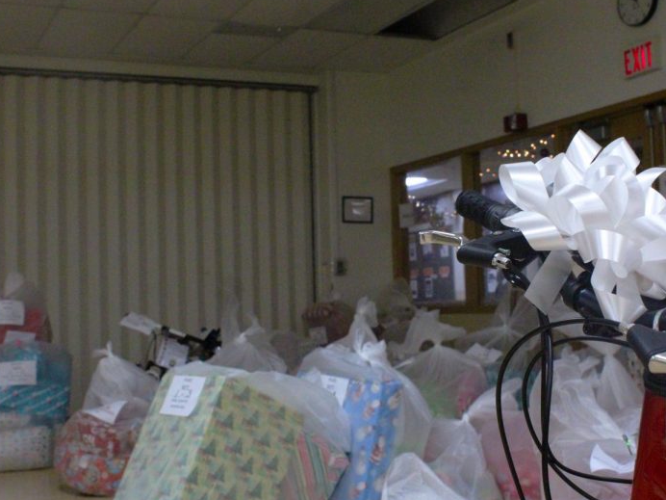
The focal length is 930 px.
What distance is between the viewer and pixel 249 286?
676cm

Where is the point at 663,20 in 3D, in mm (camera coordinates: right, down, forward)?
(1541, -1068, 4294)

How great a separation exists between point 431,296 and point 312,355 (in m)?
3.36

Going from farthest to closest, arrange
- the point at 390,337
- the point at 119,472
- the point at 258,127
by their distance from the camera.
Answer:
the point at 258,127 → the point at 390,337 → the point at 119,472

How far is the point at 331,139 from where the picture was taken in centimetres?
677

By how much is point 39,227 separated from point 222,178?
1.31 metres

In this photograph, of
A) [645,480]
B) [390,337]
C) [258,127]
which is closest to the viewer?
[645,480]

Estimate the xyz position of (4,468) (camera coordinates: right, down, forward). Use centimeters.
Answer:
(-165, 110, 471)

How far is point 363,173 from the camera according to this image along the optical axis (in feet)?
22.4

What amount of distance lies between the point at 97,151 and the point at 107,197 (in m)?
0.33

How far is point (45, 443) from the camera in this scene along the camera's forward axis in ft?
15.7

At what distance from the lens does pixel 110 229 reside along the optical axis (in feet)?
21.0

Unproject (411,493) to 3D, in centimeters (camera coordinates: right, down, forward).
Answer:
(12, 39, 148)

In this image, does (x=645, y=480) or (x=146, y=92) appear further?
(x=146, y=92)

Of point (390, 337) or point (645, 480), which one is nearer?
point (645, 480)

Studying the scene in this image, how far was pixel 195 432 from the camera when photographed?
8.31 ft

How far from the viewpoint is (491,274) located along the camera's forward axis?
5841mm

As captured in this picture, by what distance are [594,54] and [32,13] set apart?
311 centimetres

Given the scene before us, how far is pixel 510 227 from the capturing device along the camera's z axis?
0.91 meters

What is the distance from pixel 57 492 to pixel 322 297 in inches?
118

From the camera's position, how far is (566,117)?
497 centimetres

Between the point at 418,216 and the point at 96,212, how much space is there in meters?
2.25

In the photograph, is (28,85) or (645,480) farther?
(28,85)
